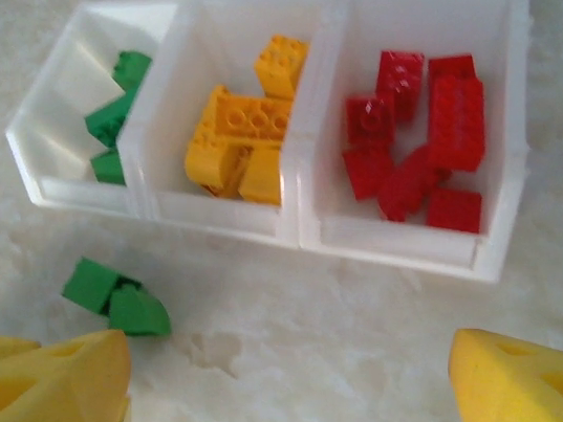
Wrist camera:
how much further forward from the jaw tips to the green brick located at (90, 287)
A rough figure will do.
Approximately 17 cm

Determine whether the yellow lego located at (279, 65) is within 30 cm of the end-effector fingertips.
Yep

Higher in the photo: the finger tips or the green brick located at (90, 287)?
The green brick located at (90, 287)

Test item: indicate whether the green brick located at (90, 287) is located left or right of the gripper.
Left

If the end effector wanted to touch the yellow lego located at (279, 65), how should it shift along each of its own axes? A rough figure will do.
Left by 1 cm, up by 3 cm, forward by 22 cm

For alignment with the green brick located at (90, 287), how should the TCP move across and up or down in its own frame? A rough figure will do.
Left by 14 cm, down by 12 cm

